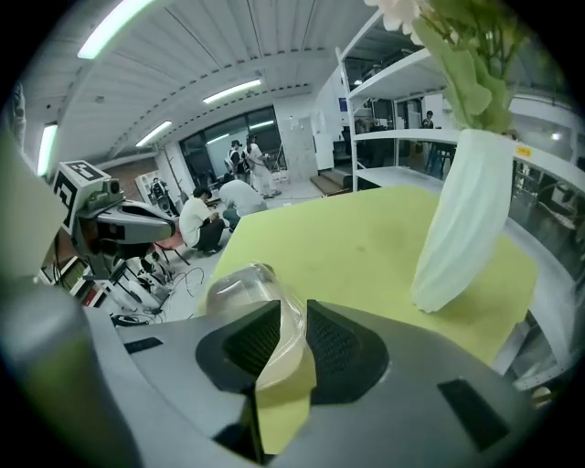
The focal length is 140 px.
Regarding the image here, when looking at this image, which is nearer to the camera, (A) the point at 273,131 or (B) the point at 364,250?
(B) the point at 364,250

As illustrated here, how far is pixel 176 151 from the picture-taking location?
3494 mm

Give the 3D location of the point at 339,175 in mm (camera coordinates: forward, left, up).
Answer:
(3251, -1190, 1454)

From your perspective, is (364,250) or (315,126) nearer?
(364,250)

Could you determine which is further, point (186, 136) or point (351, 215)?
point (186, 136)

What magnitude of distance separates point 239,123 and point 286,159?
1.929 metres

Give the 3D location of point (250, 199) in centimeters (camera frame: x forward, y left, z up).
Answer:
(176.9, 55.1, 44.9)

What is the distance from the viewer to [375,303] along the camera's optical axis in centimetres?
17.4

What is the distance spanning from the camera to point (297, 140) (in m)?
3.480

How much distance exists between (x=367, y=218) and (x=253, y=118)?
4.847 m

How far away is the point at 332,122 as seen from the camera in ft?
11.336

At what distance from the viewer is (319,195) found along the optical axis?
2.821 meters

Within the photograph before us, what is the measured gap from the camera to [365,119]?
344.5 cm

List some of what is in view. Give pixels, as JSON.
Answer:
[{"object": "clear plastic container", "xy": [239, 281]}]

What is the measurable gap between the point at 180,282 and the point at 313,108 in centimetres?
510.9

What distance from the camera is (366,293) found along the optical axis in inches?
7.56

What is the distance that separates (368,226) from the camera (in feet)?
1.086

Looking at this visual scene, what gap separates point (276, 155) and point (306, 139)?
109.9cm
